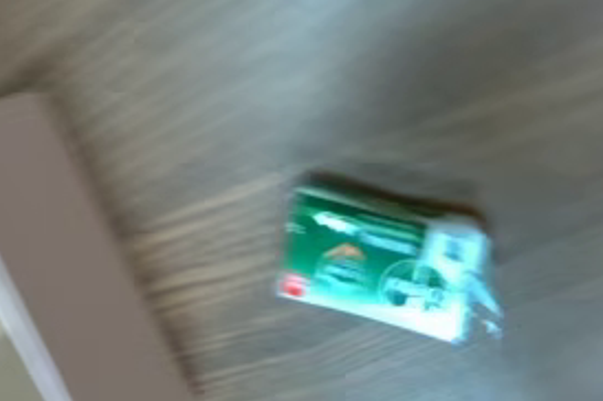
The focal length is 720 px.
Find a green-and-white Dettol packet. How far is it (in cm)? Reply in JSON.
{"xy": [386, 258], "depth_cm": 31.9}
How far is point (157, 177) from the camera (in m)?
0.365
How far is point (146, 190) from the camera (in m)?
0.367
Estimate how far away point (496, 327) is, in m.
0.346
